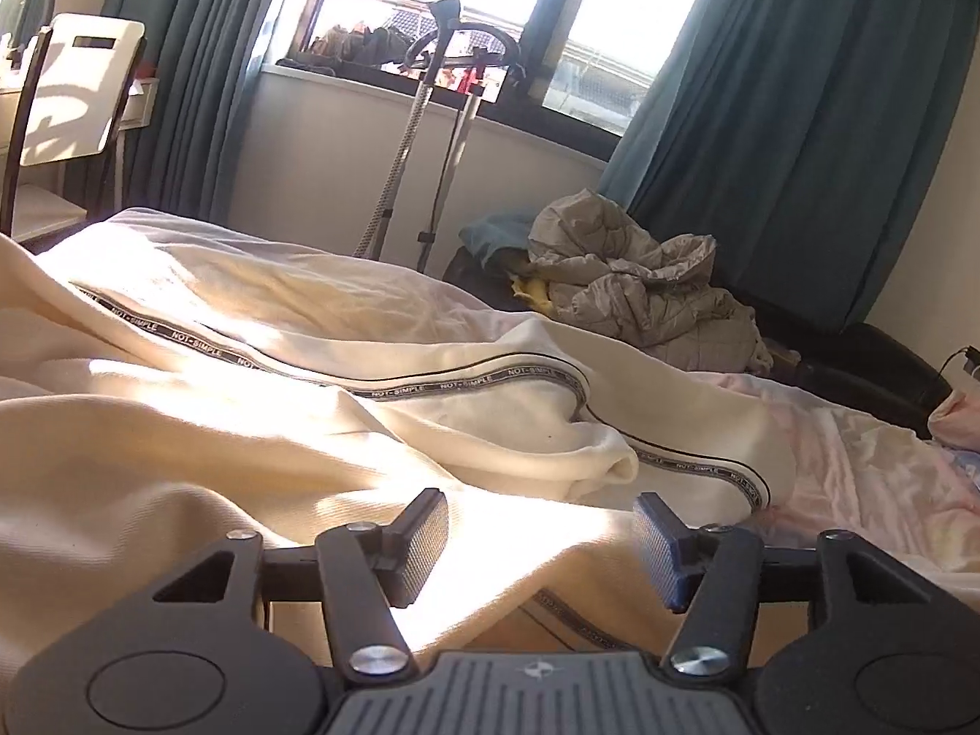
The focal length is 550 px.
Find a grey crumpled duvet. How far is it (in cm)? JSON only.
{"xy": [641, 293], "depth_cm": 133.9}
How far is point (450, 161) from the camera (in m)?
1.316
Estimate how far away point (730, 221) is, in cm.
176.1
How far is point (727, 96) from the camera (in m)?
1.542
